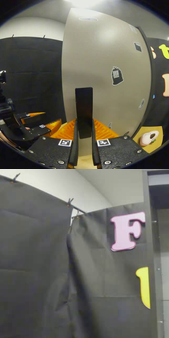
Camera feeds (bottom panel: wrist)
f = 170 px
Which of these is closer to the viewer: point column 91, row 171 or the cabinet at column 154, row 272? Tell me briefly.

The cabinet at column 154, row 272 is nearer the lens.

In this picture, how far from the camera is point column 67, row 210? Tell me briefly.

It's about 1.64 m away.

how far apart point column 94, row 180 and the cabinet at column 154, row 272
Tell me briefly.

~3.22 m

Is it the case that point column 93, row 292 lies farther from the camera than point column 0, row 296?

Yep.

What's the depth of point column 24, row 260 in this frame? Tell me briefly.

Depth: 1.11 m.

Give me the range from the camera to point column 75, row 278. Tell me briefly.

Somewhere near 1.29 m.

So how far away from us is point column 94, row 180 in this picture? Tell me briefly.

It's 3.13 m away.

